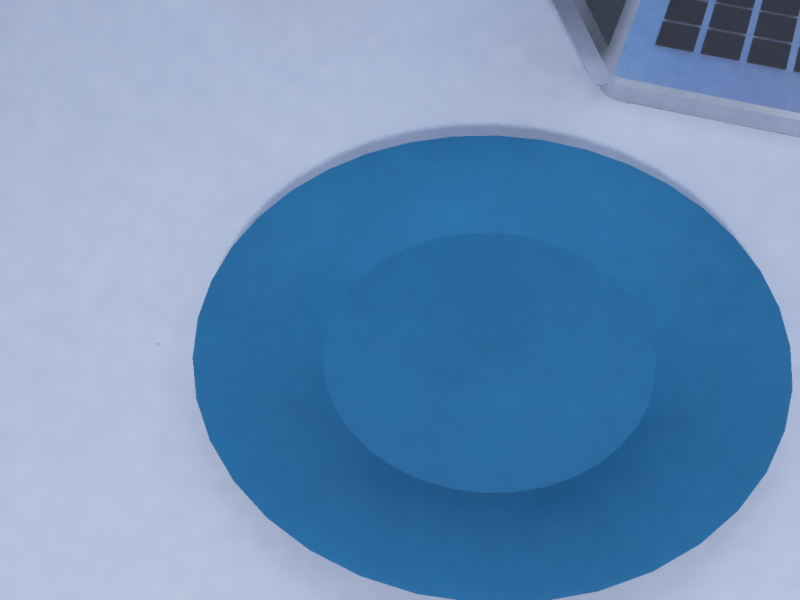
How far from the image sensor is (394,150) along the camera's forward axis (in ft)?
1.539

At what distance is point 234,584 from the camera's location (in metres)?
0.365

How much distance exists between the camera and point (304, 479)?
0.375m

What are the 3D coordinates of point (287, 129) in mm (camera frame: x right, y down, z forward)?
(-46, -70, 500)

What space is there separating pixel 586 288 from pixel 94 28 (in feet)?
0.855

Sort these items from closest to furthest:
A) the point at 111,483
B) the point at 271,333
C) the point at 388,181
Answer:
the point at 111,483 < the point at 271,333 < the point at 388,181

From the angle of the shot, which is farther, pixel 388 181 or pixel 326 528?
pixel 388 181

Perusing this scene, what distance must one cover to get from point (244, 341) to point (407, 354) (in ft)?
0.182

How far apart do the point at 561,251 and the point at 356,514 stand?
0.135 metres

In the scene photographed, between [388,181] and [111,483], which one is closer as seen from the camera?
[111,483]

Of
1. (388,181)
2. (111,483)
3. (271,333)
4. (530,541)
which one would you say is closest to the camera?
(530,541)

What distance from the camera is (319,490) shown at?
1.222 ft

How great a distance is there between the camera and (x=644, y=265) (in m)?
0.435

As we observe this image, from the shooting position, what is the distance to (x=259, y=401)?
1.297 feet

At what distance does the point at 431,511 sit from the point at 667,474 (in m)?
0.074

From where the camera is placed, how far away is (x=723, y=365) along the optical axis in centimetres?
40.2

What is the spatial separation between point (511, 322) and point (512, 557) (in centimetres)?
9.7

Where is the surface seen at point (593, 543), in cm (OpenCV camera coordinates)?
(5.7, 7.1, 35.8)

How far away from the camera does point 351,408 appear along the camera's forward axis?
1.319 feet

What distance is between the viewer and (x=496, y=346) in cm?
41.8

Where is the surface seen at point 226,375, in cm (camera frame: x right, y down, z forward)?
(-5.7, 2.5, 40.1)

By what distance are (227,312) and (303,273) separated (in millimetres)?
32
